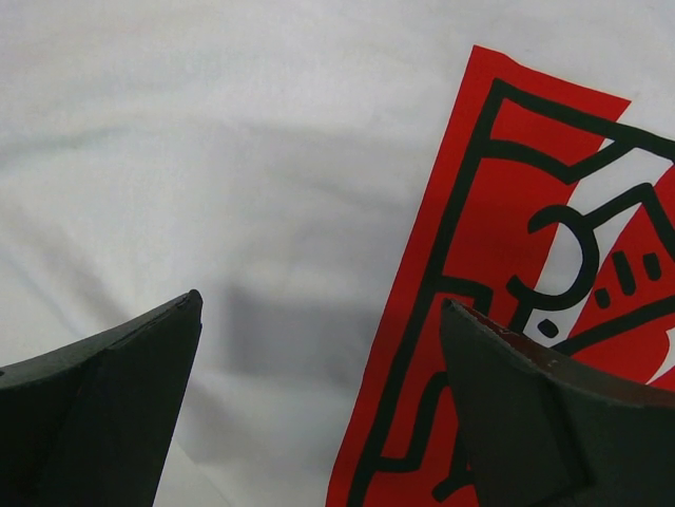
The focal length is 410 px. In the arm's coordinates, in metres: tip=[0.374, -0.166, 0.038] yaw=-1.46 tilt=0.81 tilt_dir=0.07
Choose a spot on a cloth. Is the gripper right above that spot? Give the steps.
Cloth: at (235, 150)
Spot straight below the gripper: (319, 294)
Error right in the image ≈ -0.035 m
Error up in the image ≈ 0.059 m
Image right, in the arm's axes = (cos(yaw), sin(yaw)) = (cos(-1.46), sin(-1.46)) = (0.111, -0.994)
Image up, in the arm's axes = (-sin(yaw), cos(yaw)) = (0.994, 0.111)
Move = error right × image right + error up × image up = -0.035 × (0.111, -0.994) + 0.059 × (0.994, 0.111) = (0.055, 0.041) m
Goal = tip + move = (0.374, -0.166) + (0.055, 0.041) = (0.429, -0.125) m
Distance to move = √(0.055² + 0.041²) = 0.069 m
Lined up (within 0.02 m)? 0.069 ≥ 0.02, so no
